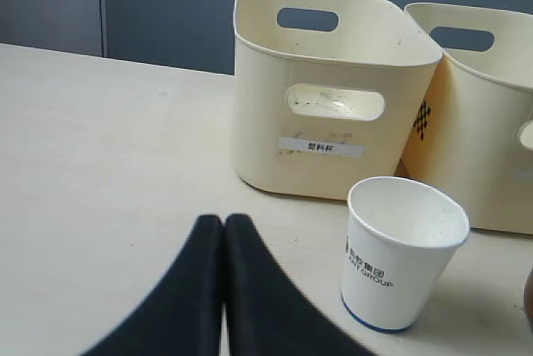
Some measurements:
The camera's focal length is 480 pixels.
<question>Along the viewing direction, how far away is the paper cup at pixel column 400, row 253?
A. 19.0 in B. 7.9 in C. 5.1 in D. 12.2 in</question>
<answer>D</answer>
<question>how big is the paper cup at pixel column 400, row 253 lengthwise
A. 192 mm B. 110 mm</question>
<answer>B</answer>
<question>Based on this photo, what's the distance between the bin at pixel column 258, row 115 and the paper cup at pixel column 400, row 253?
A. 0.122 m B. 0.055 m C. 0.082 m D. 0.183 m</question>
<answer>D</answer>
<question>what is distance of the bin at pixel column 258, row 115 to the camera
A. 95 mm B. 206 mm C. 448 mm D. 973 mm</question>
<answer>C</answer>
